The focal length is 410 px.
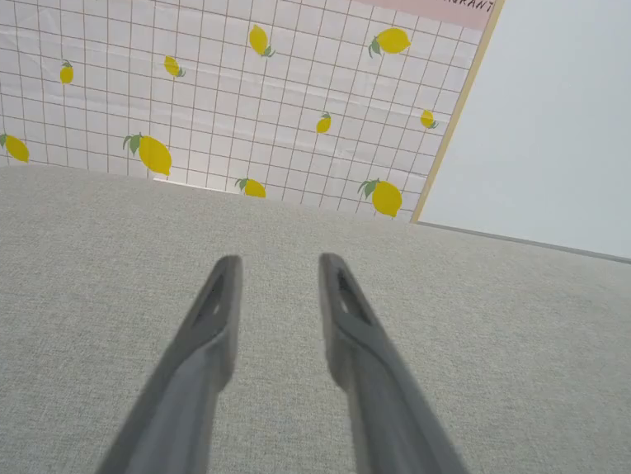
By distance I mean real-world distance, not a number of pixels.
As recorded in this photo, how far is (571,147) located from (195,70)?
1014 millimetres

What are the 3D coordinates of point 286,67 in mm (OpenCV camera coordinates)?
(-64, -369, 869)

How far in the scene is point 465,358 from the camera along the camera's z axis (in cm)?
30.9

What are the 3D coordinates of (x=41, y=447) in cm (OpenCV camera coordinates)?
(-13.5, 10.4, 18.0)

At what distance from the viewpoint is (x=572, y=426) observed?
11.05 inches

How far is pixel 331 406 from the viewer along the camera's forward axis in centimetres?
24.4

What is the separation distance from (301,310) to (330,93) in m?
0.710

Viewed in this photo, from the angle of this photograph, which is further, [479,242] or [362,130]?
[362,130]

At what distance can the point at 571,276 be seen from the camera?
1.633ft

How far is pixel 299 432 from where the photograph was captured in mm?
225

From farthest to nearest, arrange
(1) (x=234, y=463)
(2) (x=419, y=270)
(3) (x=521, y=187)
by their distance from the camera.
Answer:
(3) (x=521, y=187), (2) (x=419, y=270), (1) (x=234, y=463)

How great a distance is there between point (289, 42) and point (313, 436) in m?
0.813

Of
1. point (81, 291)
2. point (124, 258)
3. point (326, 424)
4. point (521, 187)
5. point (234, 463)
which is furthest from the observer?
point (521, 187)

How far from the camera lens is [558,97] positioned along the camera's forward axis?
1.098m

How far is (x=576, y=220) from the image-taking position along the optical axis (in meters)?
1.303

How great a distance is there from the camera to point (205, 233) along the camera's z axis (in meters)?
0.374

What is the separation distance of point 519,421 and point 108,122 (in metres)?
0.949

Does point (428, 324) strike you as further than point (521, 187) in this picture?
No

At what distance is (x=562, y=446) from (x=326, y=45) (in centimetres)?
81.1

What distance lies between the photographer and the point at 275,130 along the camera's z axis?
36.74 inches

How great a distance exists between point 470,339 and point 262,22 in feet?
2.477

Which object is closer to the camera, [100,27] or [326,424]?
[326,424]

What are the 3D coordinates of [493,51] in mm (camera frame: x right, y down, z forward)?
(427, -449, 1021)
